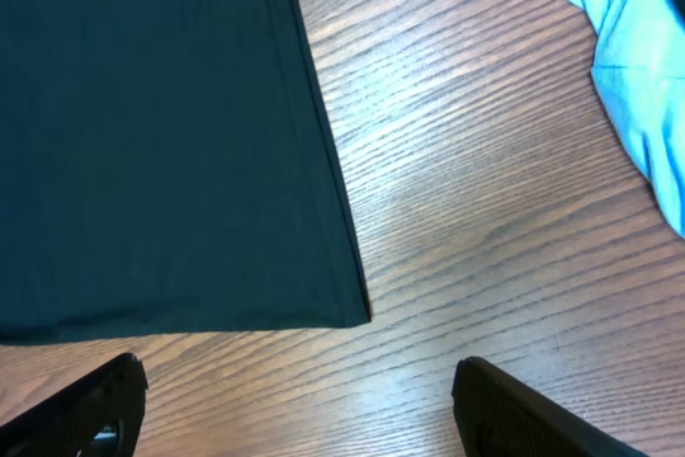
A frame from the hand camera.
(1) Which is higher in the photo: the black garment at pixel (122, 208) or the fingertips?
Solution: In the photo, the black garment at pixel (122, 208) appears higher than the fingertips.
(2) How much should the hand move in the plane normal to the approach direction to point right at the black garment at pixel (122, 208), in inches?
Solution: Move the gripper 5.7 in to the left and 2.2 in down.
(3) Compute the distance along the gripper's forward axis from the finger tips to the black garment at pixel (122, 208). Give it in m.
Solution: 0.240 m or so.
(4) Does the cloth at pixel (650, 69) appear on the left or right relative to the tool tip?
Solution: My answer: right.
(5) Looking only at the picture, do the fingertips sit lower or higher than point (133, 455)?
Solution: The fingertips are higher in the picture.
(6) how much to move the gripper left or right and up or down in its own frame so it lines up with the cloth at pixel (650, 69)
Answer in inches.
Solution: Aligning the claw with the cloth at pixel (650, 69) in the gripper frame takes 6.9 in to the right and 2.3 in up.
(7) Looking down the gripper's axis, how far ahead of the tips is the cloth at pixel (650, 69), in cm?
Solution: The cloth at pixel (650, 69): 14.9 cm.
